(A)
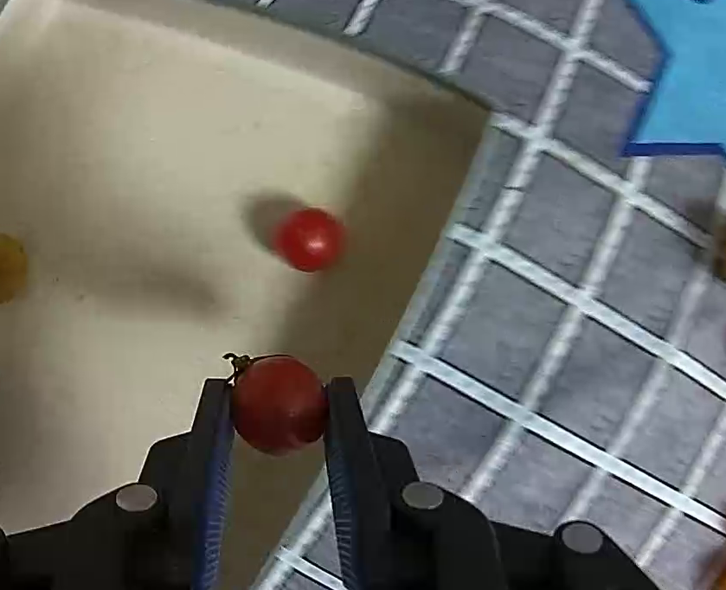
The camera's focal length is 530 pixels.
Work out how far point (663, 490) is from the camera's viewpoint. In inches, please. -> 6.4
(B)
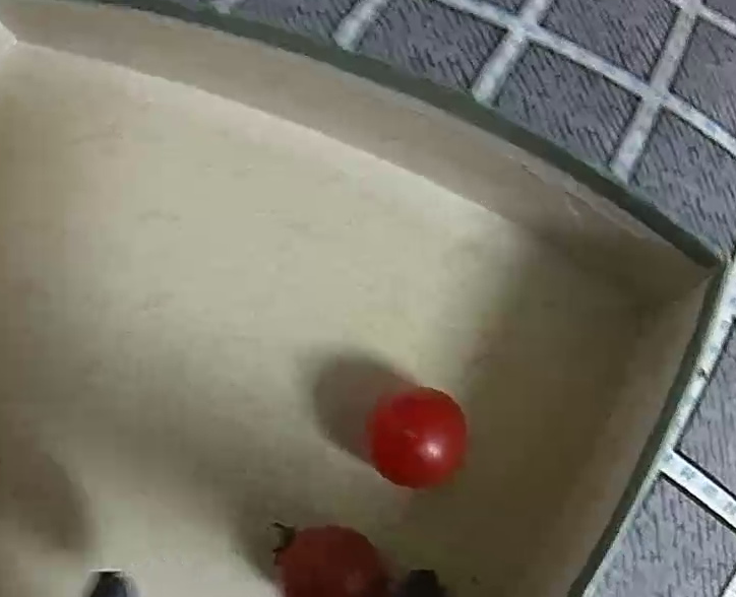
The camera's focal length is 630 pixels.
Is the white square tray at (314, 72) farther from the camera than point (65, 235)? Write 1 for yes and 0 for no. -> 0
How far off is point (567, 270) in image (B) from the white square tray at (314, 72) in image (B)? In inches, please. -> 2.8
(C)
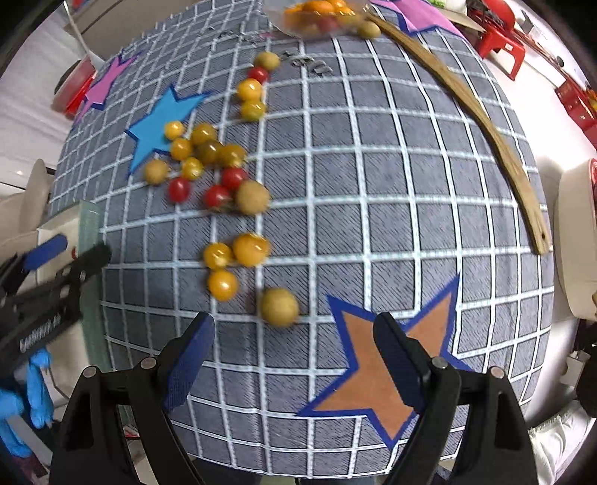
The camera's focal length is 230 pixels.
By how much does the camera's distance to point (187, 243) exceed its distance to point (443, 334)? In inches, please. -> 1.4
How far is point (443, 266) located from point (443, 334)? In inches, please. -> 2.1
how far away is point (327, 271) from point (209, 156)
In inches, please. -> 5.1
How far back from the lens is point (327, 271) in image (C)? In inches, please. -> 6.3
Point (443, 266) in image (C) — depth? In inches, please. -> 5.8
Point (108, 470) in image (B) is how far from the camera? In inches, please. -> 5.3
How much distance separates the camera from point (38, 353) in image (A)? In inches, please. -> 7.2
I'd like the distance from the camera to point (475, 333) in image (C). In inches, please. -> 5.4
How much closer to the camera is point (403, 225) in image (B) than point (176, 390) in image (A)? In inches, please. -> 1.3
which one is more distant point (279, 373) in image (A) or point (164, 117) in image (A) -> point (164, 117) in image (A)
